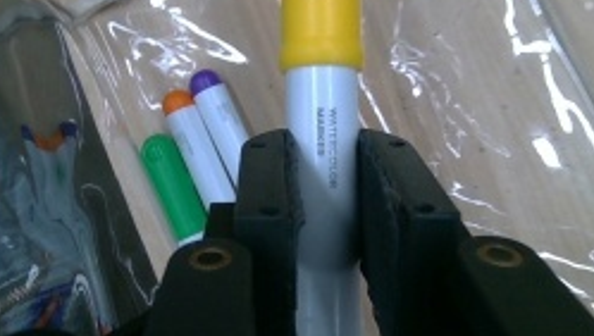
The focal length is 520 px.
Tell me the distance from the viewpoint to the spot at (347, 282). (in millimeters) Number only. 106
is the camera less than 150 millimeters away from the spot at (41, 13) no
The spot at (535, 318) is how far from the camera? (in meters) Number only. 0.063
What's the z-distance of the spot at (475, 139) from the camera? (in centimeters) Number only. 23.2
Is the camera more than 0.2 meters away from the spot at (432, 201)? no
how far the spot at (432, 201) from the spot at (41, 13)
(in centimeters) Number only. 22.6
